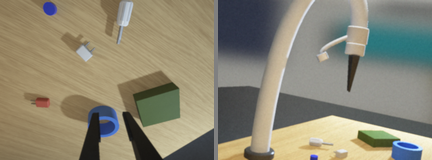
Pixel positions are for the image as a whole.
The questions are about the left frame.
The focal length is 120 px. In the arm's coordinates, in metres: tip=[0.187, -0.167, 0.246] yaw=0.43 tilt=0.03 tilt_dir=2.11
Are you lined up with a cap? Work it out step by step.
Cap: at (50, 8)
Where the gripper would land: (99, 51)
Offset right in the image ~ -0.100 m
Offset up in the image ~ 0.096 m
Image right, in the arm's axes = (cos(yaw), sin(yaw)) = (cos(0.43), sin(0.43)) = (0.909, 0.417)
Image up, in the arm's axes = (-sin(yaw), cos(yaw)) = (-0.417, 0.909)
Move = offset right * image right + offset up * image up = -0.100 * (0.909, 0.417) + 0.096 * (-0.417, 0.909) = (-0.131, 0.046) m
Goal = tip + move = (0.187, -0.167) + (-0.131, 0.046) = (0.056, -0.121) m
Length of the move = sqrt((-0.131)**2 + 0.046**2) = 0.139 m
Lined up (within 0.02 m)? 0.139 >= 0.02, so no
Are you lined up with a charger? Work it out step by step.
Charger: at (84, 51)
Where the gripper would land: (99, 51)
Offset right in the image ~ -0.036 m
Offset up in the image ~ 0.006 m
Image right, in the arm's axes = (cos(yaw), sin(yaw)) = (cos(0.43), sin(0.43)) = (0.909, 0.417)
Image up, in the arm's axes = (-sin(yaw), cos(yaw)) = (-0.417, 0.909)
Move = offset right * image right + offset up * image up = -0.036 * (0.909, 0.417) + 0.006 * (-0.417, 0.909) = (-0.035, -0.010) m
Goal = tip + move = (0.187, -0.167) + (-0.035, -0.010) = (0.152, -0.177) m
Length of the move = sqrt((-0.035)**2 + (-0.010)**2) = 0.036 m
Lined up (within 0.02 m)? 0.036 >= 0.02, so no
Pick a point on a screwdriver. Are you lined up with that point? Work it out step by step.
Screwdriver: at (123, 16)
Where the gripper would land: (99, 51)
Offset right in the image ~ 0.048 m
Offset up in the image ~ 0.078 m
Image right, in the arm's axes = (cos(yaw), sin(yaw)) = (cos(0.43), sin(0.43)) = (0.909, 0.417)
Image up, in the arm's axes = (-sin(yaw), cos(yaw)) = (-0.417, 0.909)
Move = offset right * image right + offset up * image up = 0.048 * (0.909, 0.417) + 0.078 * (-0.417, 0.909) = (0.011, 0.091) m
Goal = tip + move = (0.187, -0.167) + (0.011, 0.091) = (0.198, -0.076) m
Length of the move = sqrt(0.011**2 + 0.091**2) = 0.092 m
Lined up (within 0.02 m)? 0.092 >= 0.02, so no
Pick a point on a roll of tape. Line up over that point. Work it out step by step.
Roll of tape: at (106, 115)
Where the gripper would land: (99, 51)
Offset right in the image ~ 0.018 m
Offset up in the image ~ -0.188 m
Image right, in the arm's axes = (cos(yaw), sin(yaw)) = (cos(0.43), sin(0.43)) = (0.909, 0.417)
Image up, in the arm's axes = (-sin(yaw), cos(yaw)) = (-0.417, 0.909)
Move = offset right * image right + offset up * image up = 0.018 * (0.909, 0.417) + (-0.188) * (-0.417, 0.909) = (0.095, -0.163) m
Goal = tip + move = (0.187, -0.167) + (0.095, -0.163) = (0.282, -0.330) m
Length of the move = sqrt(0.095**2 + (-0.163)**2) = 0.189 m
Lined up before the move (within 0.02 m)? 0.189 >= 0.02, so no
